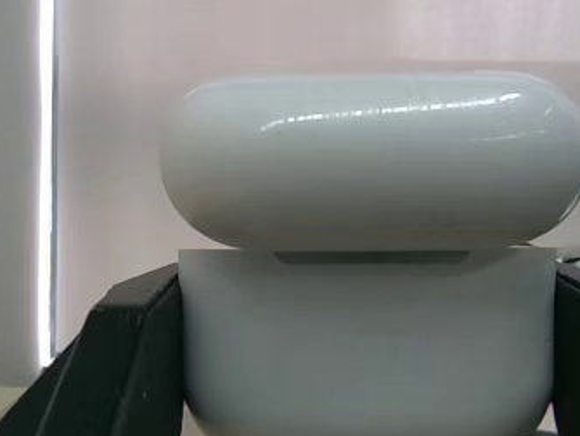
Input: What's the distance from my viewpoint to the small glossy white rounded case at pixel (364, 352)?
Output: 0.089m
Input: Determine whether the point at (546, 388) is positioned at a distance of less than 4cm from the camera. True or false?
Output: false
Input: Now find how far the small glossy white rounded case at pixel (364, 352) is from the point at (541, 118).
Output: 0.036m
